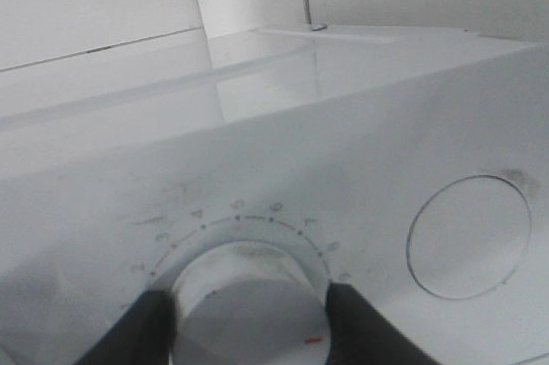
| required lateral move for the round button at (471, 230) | right |
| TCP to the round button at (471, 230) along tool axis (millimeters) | 15 |
